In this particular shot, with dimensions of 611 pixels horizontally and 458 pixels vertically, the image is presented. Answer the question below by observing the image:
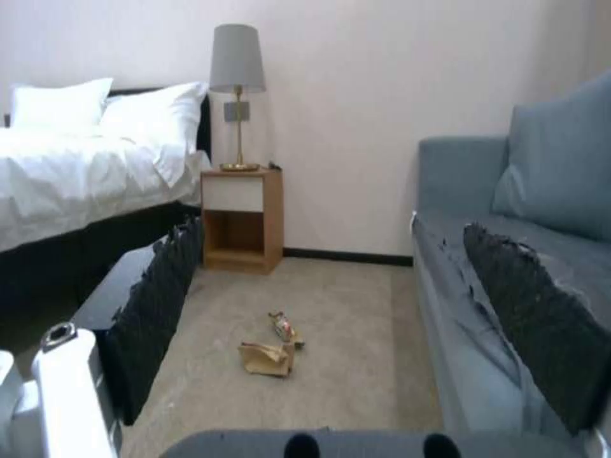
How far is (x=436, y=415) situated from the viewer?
0.856 metres

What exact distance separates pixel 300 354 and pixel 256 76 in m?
1.188

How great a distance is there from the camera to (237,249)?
80.57 inches

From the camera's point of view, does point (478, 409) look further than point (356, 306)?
No

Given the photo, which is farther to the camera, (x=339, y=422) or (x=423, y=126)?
(x=423, y=126)

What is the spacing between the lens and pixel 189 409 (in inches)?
33.85

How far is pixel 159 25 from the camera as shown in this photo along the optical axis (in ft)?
6.814

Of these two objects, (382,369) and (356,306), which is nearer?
(382,369)

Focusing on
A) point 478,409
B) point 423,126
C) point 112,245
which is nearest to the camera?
point 478,409

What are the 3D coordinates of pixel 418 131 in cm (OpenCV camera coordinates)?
(65.1, -43.1, 179.2)

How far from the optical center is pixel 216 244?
194.0cm

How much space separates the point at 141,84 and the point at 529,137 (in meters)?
2.356

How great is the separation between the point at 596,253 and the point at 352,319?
0.806m

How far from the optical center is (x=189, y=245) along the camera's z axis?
97 mm

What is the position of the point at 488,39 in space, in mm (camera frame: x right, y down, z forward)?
(973, -767, 1642)

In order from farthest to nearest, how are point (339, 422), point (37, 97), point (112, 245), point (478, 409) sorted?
point (37, 97) → point (112, 245) → point (339, 422) → point (478, 409)

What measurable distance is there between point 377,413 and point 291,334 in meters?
0.422

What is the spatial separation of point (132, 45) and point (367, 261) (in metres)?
1.962

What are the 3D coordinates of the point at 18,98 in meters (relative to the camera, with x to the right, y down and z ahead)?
(-1.998, -0.688, 2.141)

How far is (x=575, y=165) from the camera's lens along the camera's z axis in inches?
43.19

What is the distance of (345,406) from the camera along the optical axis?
879 mm

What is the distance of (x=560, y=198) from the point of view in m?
1.137

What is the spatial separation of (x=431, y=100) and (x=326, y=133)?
615mm
